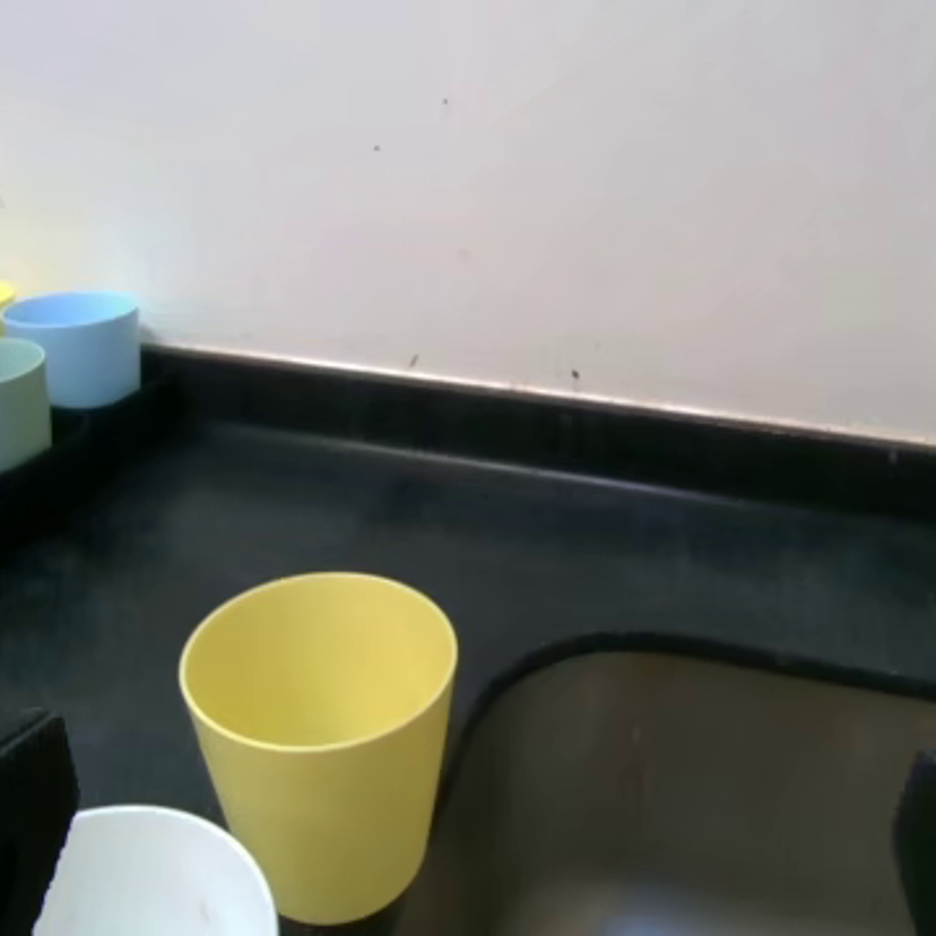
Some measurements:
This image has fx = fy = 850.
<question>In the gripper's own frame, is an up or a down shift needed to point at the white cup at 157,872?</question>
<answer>For pointing at the white cup at 157,872, the required vertical shift in the tool frame is down.</answer>
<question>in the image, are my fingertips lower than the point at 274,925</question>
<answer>No.</answer>
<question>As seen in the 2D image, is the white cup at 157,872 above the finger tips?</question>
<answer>No.</answer>
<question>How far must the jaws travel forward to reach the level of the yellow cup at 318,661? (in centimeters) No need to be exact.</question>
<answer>14 cm more.</answer>
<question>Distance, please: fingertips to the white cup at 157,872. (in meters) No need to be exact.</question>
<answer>The gap is 0.18 m.</answer>
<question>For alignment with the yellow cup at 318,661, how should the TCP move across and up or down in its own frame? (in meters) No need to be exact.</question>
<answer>Move the gripper 0.06 m to the left and 0.10 m down.</answer>
